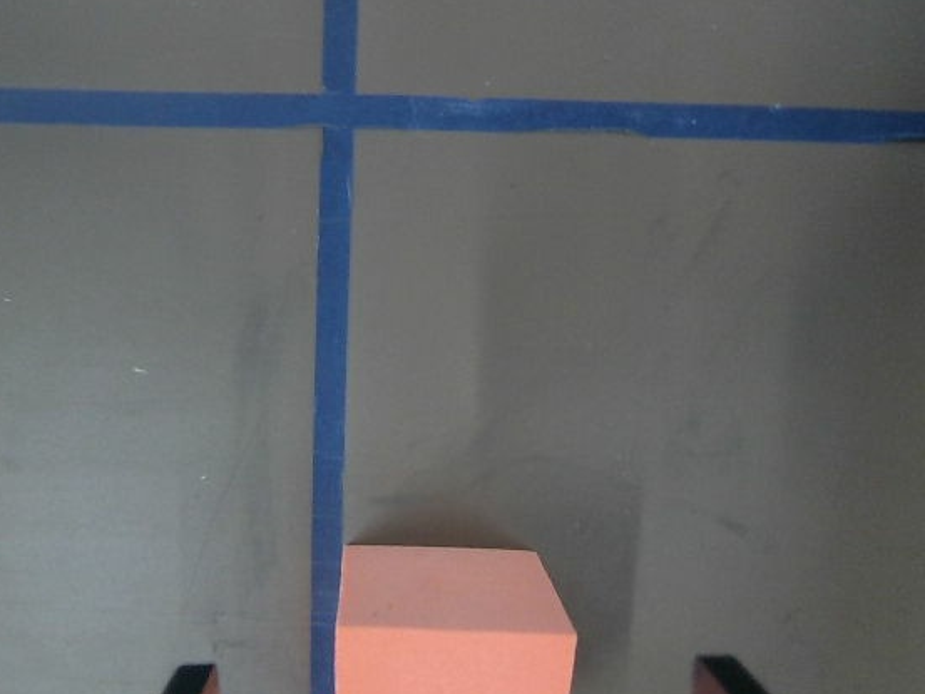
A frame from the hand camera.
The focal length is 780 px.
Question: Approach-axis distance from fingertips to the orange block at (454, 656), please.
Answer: 1.4 inches

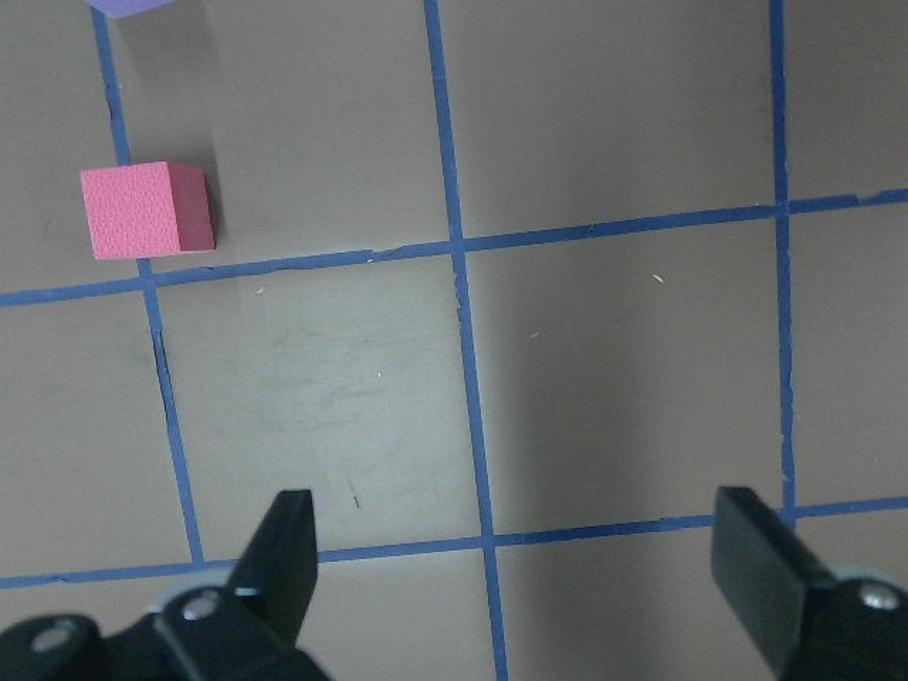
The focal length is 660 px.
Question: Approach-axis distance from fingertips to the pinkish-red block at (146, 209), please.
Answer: 11.8 inches

